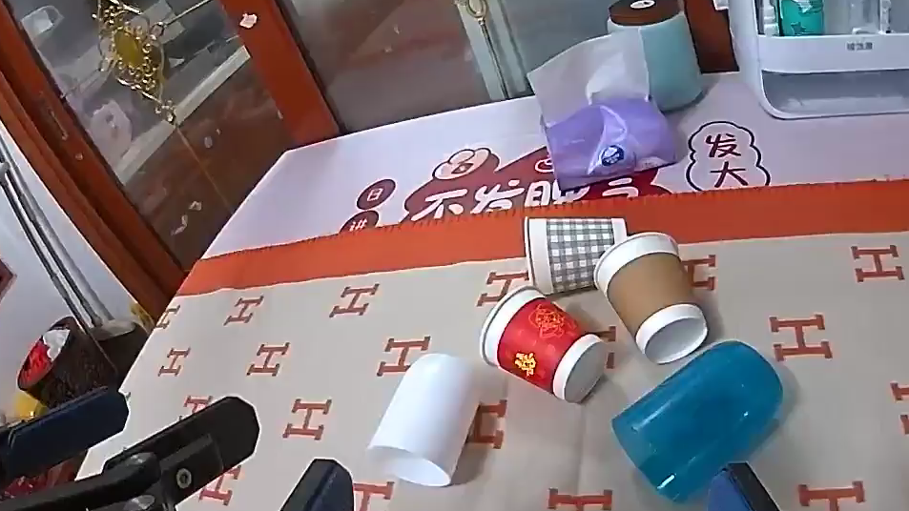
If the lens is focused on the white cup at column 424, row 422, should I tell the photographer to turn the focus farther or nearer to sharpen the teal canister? farther
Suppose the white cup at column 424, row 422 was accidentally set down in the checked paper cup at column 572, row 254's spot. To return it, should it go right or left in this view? left
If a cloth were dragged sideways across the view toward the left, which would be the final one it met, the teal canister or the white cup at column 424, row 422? the white cup
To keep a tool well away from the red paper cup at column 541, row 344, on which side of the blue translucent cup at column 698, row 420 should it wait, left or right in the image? right
